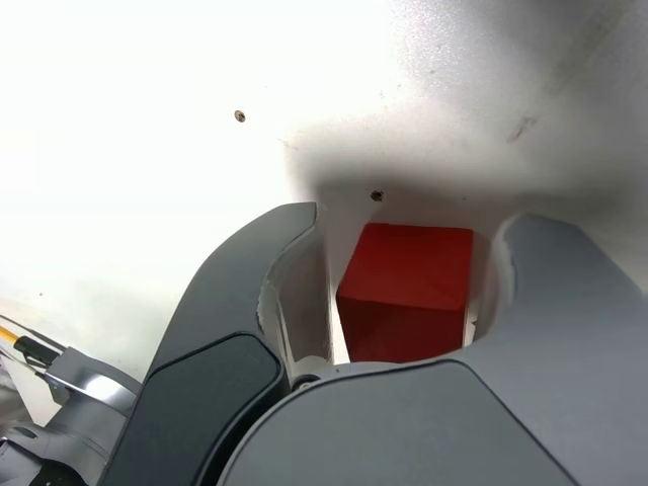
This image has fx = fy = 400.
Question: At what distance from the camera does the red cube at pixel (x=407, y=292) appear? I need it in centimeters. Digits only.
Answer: 12.0

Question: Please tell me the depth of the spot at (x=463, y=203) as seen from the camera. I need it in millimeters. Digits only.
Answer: 137

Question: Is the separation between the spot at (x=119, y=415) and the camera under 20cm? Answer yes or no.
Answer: no

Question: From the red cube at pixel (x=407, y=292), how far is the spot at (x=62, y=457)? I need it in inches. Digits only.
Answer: 14.2

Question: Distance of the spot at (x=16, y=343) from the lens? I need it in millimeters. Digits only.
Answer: 365

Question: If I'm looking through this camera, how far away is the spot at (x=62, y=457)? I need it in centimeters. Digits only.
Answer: 32.9

